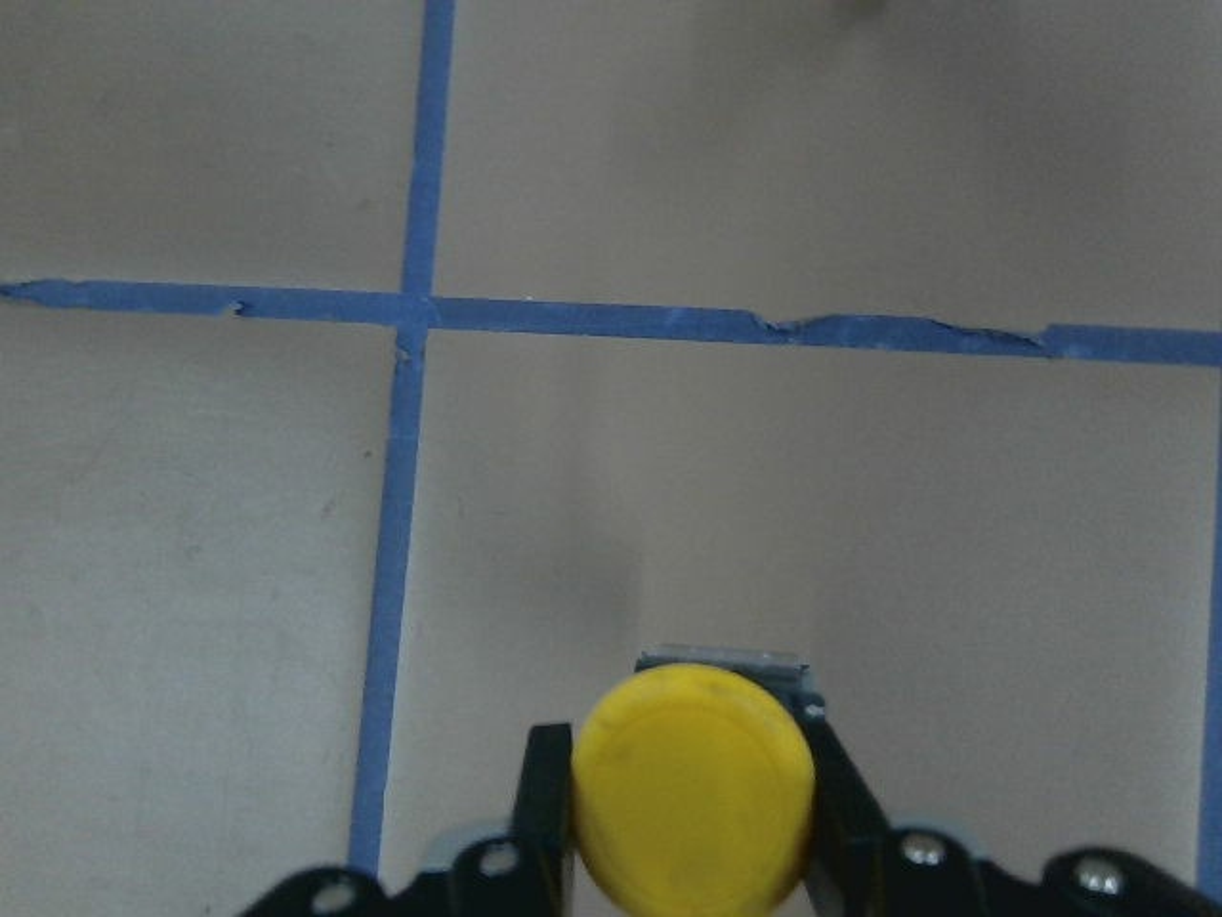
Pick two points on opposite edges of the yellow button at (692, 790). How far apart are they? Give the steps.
Actual span ~ 3.6 cm
Edge pixels: (573, 790), (812, 790)
Span in the image = 812 - 573 = 239 px
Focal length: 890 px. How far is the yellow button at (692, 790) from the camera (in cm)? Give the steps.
Depth = focal length * actual span / span in the image = 890 * 3.6 / 239 = 13.4 cm
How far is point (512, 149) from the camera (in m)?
0.28
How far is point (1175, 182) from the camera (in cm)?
25.0
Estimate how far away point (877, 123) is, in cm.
26.1
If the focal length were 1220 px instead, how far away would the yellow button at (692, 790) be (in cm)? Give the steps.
Depth = focal length * actual span / span in the image = 1220 * 3.6 / 239 = 18.4 cm
